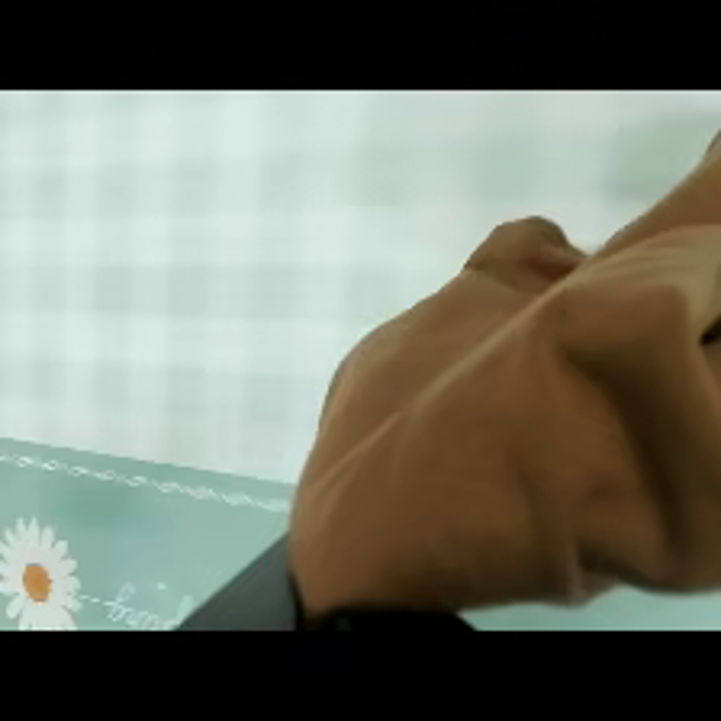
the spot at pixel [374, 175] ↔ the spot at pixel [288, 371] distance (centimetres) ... 15
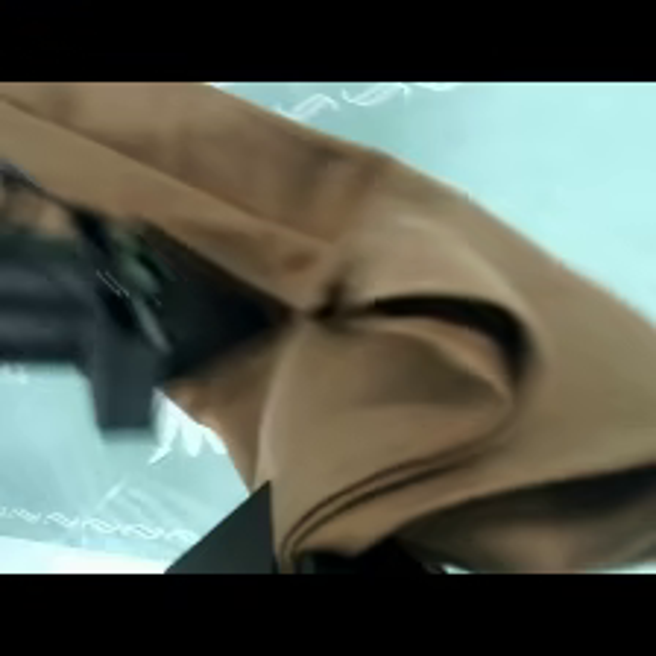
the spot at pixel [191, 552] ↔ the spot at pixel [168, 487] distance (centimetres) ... 28
